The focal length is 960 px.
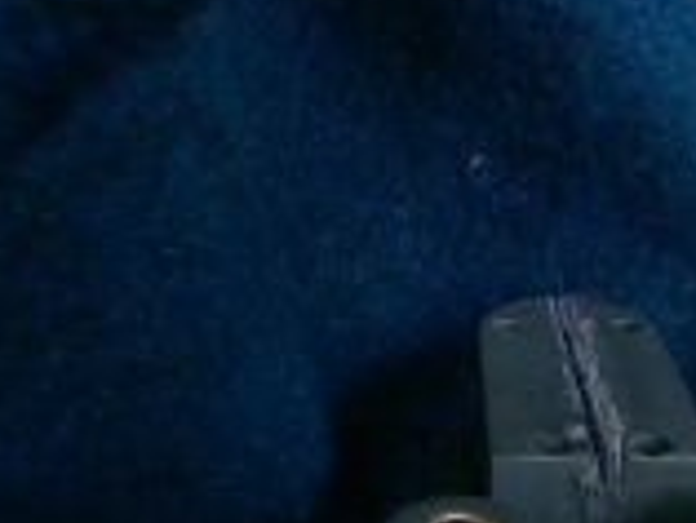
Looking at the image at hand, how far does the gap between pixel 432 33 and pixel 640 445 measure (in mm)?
52

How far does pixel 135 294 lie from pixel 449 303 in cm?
3.5

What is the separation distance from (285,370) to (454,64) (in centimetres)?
3.9

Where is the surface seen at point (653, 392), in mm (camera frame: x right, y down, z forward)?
(27, 12, 83)

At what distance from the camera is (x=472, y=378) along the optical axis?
0.329 feet

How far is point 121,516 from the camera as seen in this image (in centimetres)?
8.8

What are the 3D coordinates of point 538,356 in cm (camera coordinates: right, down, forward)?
(1.9, 0.9, 9.1)

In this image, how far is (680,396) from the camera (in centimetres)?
8.2

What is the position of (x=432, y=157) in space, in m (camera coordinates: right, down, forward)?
(0.010, -0.012, 0.108)

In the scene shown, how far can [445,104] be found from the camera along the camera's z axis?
0.11 meters

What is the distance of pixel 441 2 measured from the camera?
4.17 inches

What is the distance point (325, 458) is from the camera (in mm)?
97

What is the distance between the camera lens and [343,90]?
0.345 ft

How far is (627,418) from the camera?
0.08 m

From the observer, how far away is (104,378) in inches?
3.44

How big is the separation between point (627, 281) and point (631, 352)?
0.02m
